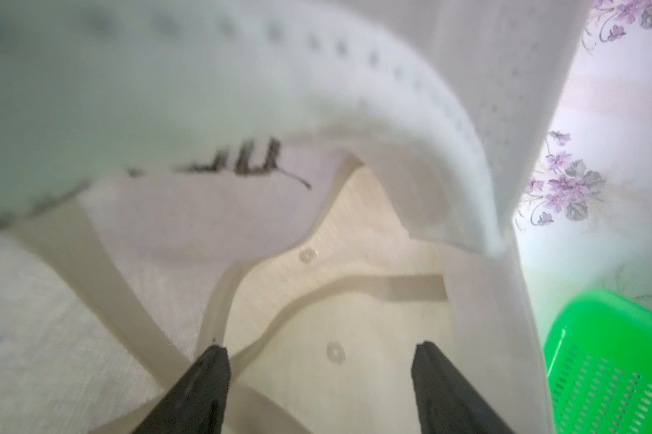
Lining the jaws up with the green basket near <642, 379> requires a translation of 12.3 in to the right and 7.5 in down.
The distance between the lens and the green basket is 11.0 in.
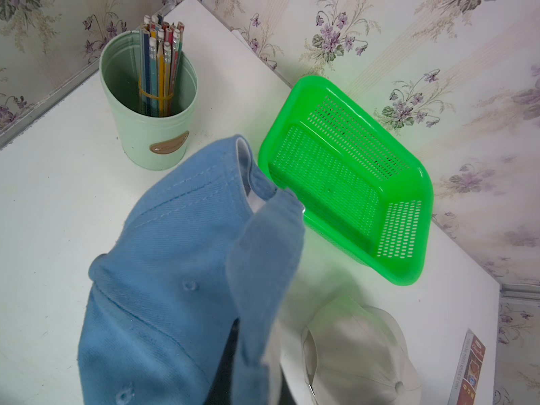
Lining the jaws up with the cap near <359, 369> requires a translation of 6.3 in to the right and 10.7 in down.
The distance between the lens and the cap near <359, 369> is 13.2 in.
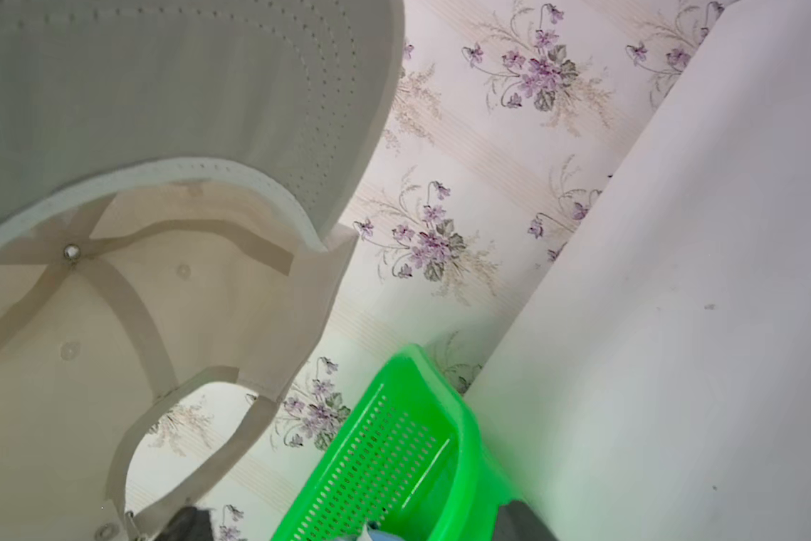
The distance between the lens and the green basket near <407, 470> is 19.8 in.
